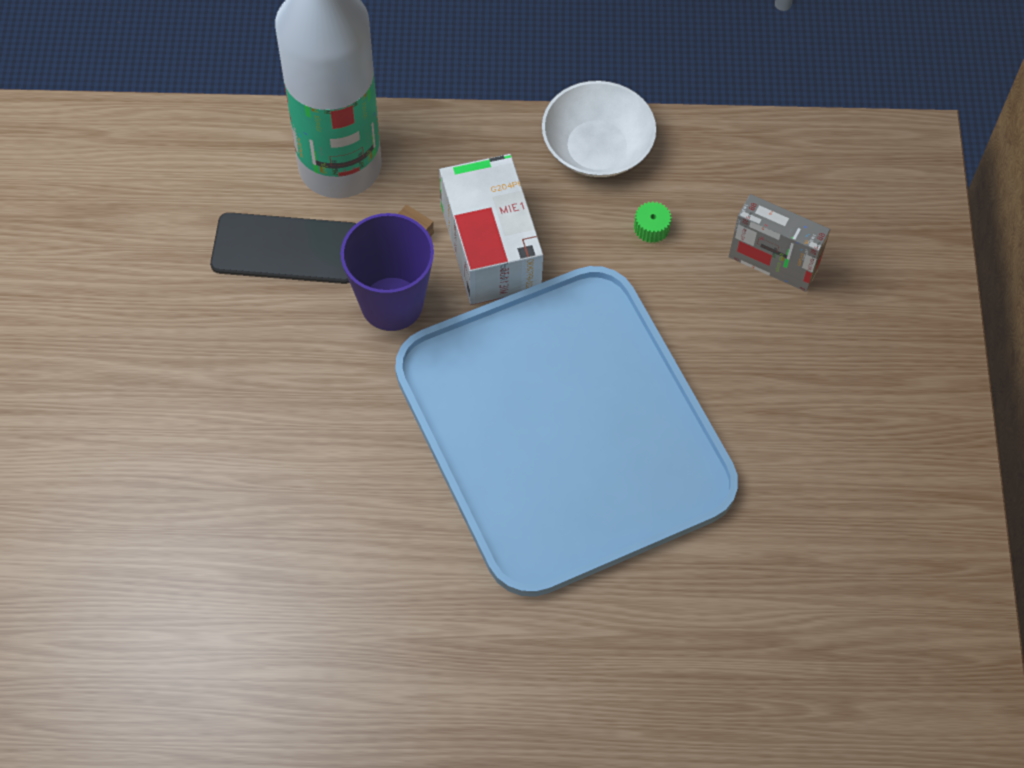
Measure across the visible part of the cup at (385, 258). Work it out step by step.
Actual size ~ 11.3 cm
Edge pixels: (371, 324), (395, 214)
Size in pixels = sqrt((395 - 371)**2 + (324 - 214)**2) = 113 px
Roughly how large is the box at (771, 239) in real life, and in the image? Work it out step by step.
Actual size ~ 9.1 cm
Edge pixels: (736, 224), (820, 261)
Size in pixels = sqrt((820 - 736)**2 + (261 - 224)**2) = 92 px
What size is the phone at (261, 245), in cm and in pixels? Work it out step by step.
Actual size ~ 13.0 cm
Edge pixels: (214, 242), (340, 252)
Size in pixels = sqrt((340 - 214)**2 + (252 - 242)**2) = 126 px
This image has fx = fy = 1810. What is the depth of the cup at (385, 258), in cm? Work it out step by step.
Depth = focal length * actual size / size in pixels = 1810 * 11.3 / 113 = 181.0 cm
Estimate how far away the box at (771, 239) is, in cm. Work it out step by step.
Depth = focal length * actual size / size in pixels = 1810 * 9.1 / 92 = 179.0 cm
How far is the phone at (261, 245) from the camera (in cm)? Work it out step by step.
Depth = focal length * actual size / size in pixels = 1810 * 13.0 / 126 = 186.7 cm
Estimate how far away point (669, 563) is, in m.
1.705
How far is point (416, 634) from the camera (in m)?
1.669
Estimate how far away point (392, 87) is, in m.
2.963
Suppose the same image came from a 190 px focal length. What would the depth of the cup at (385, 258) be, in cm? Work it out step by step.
Depth = focal length * actual size / size in pixels = 190 * 11.3 / 113 = 19.0 cm
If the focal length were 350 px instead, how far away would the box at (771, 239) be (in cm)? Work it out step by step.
Depth = focal length * actual size / size in pixels = 350 * 9.1 / 92 = 34.6 cm
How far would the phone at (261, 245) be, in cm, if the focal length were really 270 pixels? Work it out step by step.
Depth = focal length * actual size / size in pixels = 270 * 13.0 / 126 = 27.9 cm
